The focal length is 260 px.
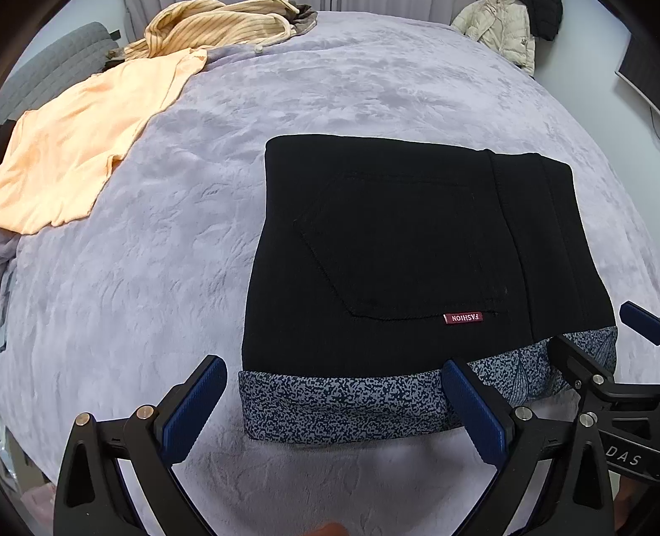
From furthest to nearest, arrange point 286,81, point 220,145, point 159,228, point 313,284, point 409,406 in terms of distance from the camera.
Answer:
point 286,81, point 220,145, point 159,228, point 313,284, point 409,406

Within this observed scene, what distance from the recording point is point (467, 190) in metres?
0.160

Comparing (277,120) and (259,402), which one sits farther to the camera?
(277,120)

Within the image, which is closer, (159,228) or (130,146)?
(159,228)

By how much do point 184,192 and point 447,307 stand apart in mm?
249

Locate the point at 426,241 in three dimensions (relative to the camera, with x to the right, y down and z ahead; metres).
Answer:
(0.055, -0.016, 0.142)

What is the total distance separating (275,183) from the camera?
0.165 metres

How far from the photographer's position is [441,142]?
251mm

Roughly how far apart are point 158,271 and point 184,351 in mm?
77

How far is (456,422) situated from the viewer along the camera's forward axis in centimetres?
10.3

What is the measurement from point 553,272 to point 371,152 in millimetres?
157

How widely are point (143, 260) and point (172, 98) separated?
36.5 centimetres

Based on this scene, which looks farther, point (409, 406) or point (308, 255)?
point (308, 255)

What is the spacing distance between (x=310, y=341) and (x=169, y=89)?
55.2cm

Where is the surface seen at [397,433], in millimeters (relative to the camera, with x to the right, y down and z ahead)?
(33, 81, 106)

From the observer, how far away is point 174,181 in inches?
9.20

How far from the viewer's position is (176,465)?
0.367 ft

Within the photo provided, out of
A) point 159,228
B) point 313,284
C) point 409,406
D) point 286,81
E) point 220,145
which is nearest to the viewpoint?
point 409,406

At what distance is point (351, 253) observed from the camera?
139 mm

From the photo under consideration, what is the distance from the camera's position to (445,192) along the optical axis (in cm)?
15.8

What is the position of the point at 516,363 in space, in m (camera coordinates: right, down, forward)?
(0.100, 0.050, 0.106)

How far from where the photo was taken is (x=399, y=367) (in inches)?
4.46

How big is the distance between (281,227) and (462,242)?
10.8cm
